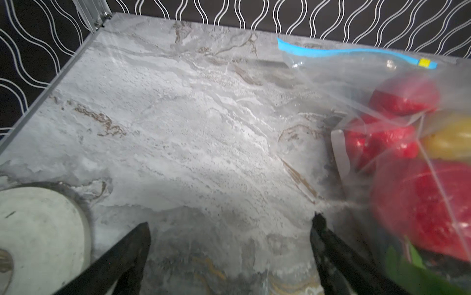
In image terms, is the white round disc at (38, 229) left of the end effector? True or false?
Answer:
True
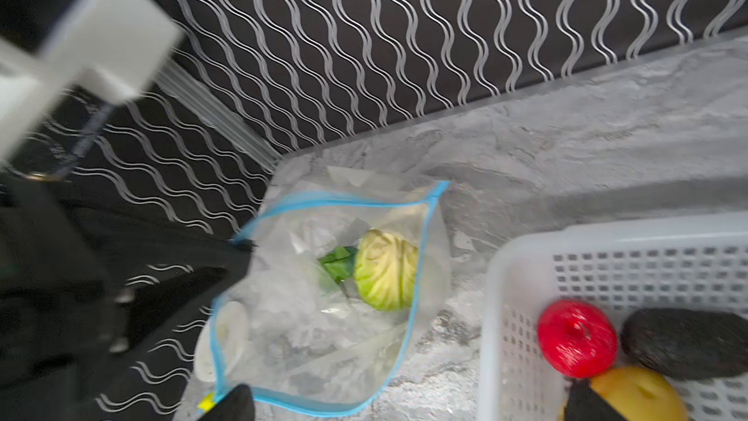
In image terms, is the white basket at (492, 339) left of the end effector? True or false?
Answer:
False
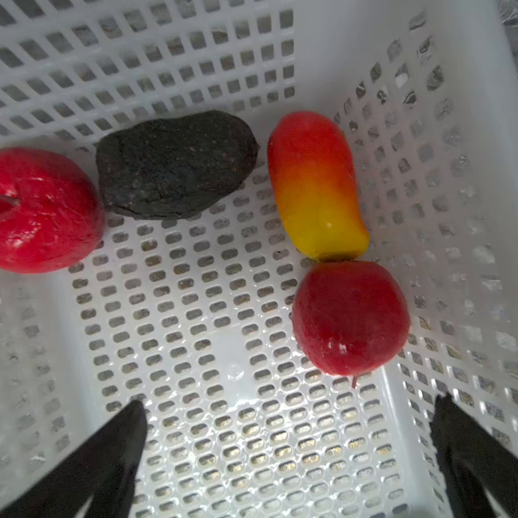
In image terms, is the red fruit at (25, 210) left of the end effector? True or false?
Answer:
True
